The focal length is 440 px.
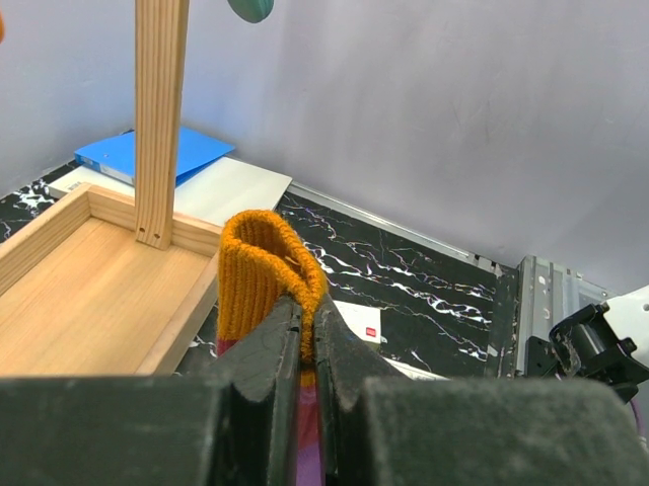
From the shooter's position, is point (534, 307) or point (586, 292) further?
point (586, 292)

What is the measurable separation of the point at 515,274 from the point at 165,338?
566mm

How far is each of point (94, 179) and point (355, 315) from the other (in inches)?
17.62

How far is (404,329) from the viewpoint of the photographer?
1.917 ft

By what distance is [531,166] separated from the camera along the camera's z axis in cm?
66.1

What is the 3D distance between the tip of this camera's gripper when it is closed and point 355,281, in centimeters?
48.7

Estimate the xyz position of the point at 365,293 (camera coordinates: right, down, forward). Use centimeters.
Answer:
(5.8, 7.1, 62.0)

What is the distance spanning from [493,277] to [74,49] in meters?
0.734

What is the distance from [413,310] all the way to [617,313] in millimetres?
245

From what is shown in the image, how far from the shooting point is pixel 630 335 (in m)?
0.425

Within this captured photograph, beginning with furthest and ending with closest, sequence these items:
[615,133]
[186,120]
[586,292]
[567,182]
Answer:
[186,120]
[586,292]
[567,182]
[615,133]

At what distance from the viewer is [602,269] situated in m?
0.720

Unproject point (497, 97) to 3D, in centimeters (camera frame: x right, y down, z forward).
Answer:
(24.4, -20.5, 62.2)

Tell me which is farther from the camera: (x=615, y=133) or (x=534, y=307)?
(x=534, y=307)

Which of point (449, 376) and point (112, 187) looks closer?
point (449, 376)

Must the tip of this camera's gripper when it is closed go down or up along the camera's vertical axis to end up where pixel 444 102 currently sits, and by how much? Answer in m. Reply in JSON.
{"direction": "up", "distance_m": 0.226}

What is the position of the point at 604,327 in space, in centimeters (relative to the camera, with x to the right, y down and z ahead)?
(28.4, 8.6, 44.5)

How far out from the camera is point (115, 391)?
0.033m

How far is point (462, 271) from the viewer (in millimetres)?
701

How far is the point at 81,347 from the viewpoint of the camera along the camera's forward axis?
0.461 metres

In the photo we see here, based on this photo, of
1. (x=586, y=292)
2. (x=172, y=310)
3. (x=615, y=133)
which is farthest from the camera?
(x=586, y=292)

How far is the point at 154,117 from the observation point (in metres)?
0.465

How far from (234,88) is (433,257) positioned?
449 millimetres

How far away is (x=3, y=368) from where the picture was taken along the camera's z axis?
425 mm

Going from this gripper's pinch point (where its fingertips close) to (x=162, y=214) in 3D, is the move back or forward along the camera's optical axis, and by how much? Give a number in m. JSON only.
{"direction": "forward", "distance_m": 0.401}

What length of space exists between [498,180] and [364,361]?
67.3 cm

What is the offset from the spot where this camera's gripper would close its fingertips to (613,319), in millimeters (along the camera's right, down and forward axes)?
(294, 57, 290)
